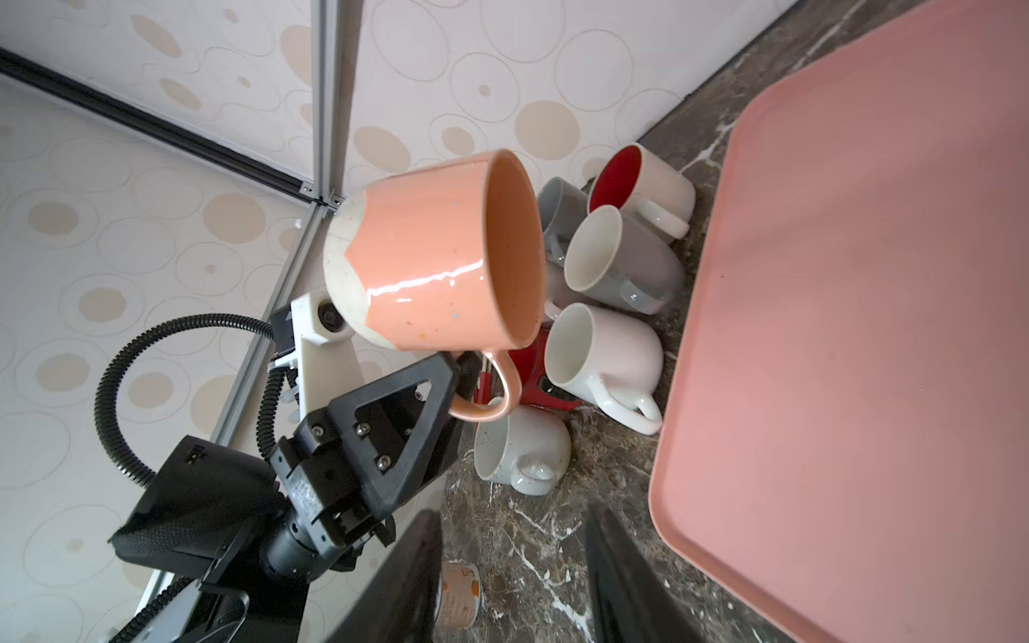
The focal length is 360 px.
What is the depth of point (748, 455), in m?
0.259
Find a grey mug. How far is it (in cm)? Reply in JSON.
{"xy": [623, 269], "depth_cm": 30.9}
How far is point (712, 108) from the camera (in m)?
0.398
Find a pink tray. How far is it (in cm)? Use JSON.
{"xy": [841, 485], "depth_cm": 20.9}
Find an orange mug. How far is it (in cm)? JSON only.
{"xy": [434, 242], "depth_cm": 14.5}
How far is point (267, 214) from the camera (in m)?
0.772
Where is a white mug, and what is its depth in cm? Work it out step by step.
Location: (605, 358)
Edges: (551, 329), (656, 385)
Span in pixels = sqrt((656 - 551)^2 + (385 - 329)^2) = 119 px
True span: about 11.6 cm
Depth = focal length * true span / span in pixels = 360 * 11.6 / 119 = 35.1 cm
